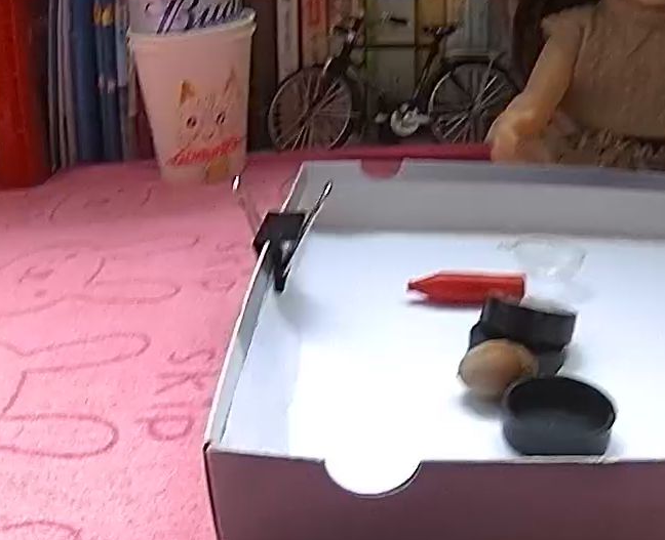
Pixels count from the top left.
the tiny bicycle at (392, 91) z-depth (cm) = 52.1
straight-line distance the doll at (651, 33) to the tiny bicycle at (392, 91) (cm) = 18.2
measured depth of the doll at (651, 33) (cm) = 40.6
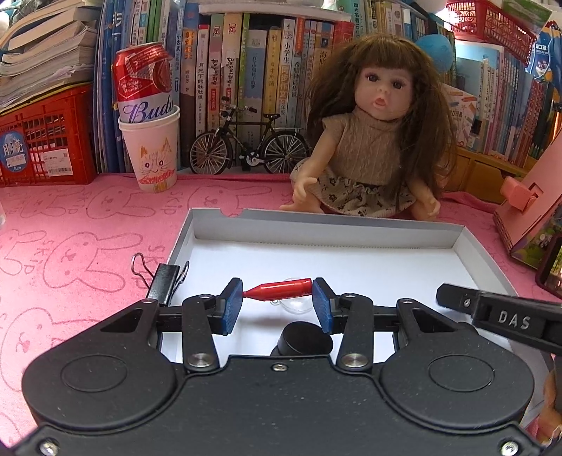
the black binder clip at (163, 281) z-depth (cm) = 15.1
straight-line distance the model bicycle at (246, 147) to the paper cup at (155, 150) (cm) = 13.3
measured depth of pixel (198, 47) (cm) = 28.5
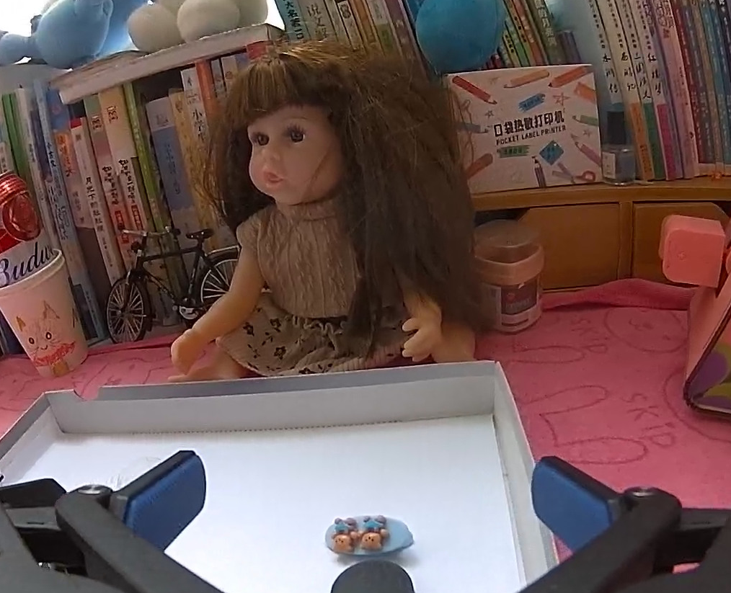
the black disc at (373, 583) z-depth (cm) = 19.3
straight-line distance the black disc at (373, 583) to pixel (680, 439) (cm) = 18.1
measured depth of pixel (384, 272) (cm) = 33.9
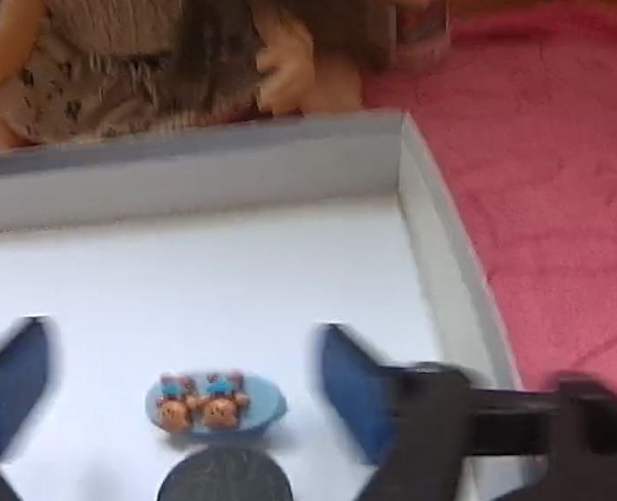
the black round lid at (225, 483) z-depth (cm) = 15.9
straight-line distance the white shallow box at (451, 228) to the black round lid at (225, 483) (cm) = 9.3
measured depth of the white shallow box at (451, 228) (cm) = 19.0
